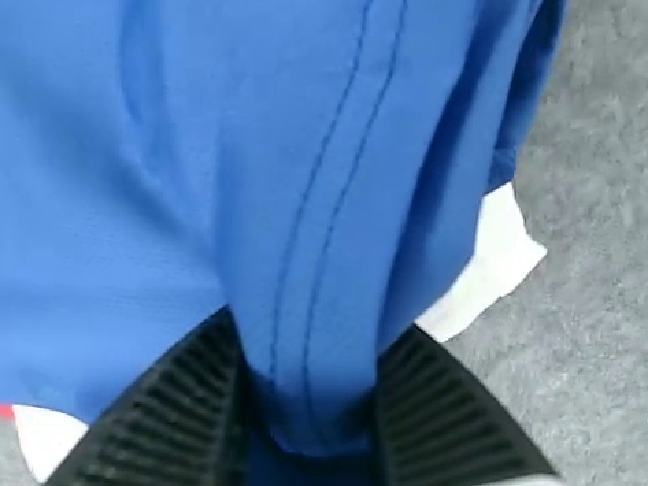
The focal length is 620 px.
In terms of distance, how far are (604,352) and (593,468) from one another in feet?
0.173

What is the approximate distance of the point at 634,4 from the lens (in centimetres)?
21.7

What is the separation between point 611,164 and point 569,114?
0.026 m

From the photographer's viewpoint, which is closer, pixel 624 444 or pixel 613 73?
pixel 613 73

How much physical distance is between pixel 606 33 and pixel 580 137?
3.8 cm

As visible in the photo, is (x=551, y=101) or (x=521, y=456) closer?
(x=521, y=456)

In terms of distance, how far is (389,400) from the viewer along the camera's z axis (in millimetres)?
100

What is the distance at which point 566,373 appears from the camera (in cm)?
25.4

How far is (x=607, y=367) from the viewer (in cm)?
25.4

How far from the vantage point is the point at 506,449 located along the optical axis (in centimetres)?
8.8

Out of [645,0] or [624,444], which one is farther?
[624,444]

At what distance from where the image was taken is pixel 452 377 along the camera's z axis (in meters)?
0.103

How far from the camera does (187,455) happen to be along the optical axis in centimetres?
9.0

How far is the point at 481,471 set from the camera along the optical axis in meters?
0.085

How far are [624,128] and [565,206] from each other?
36mm

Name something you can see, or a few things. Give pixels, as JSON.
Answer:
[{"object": "blue shirt", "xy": [196, 110]}]

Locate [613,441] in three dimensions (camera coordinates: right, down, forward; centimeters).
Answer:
(12.2, 8.4, 26.1)

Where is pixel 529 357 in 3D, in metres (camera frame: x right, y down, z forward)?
(0.084, 0.047, 0.252)
